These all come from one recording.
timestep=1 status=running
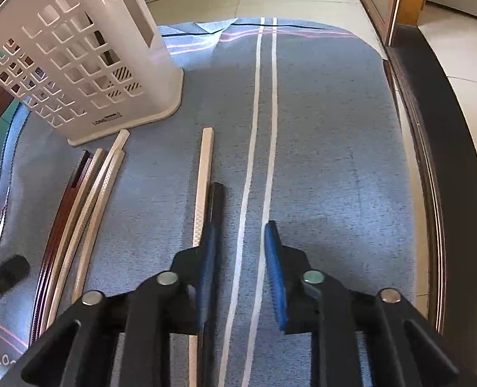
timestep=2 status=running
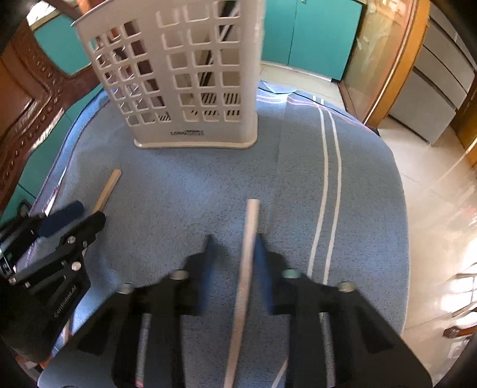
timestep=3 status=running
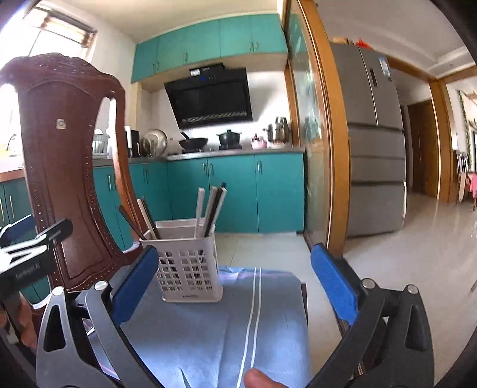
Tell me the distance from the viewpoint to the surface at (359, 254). 1.119 m
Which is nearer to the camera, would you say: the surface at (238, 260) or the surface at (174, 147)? The surface at (238, 260)
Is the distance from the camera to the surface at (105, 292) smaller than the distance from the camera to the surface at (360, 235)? Yes
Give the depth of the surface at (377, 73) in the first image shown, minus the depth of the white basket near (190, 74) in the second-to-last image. 0.038 m
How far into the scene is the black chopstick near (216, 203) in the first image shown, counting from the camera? 0.155 m
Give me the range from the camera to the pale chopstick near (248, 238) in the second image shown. 0.132 m
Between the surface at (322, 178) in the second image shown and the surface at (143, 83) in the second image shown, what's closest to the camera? The surface at (143, 83) in the second image shown
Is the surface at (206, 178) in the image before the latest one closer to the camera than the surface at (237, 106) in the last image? Yes
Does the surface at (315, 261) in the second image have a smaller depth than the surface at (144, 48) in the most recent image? Yes
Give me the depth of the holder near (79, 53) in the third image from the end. 0.127 m
